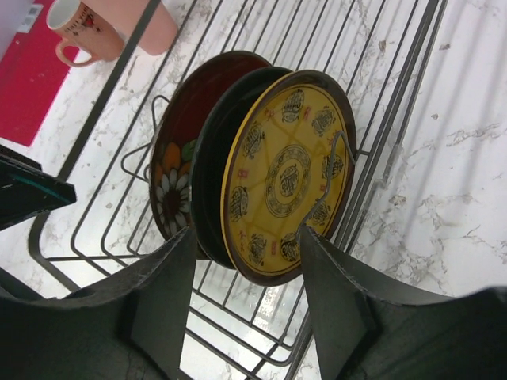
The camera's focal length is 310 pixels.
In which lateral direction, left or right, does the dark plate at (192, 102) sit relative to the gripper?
left
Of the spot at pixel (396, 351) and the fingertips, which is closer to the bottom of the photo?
the spot at pixel (396, 351)
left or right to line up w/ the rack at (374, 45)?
right
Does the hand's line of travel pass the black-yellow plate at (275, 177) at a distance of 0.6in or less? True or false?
false
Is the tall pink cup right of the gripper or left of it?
left
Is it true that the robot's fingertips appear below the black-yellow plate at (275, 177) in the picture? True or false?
true
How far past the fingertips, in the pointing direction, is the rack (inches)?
about 9.3in
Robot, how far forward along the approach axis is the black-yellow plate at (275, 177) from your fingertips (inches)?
about 2.6in
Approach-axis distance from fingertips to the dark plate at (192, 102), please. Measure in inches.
about 3.4in
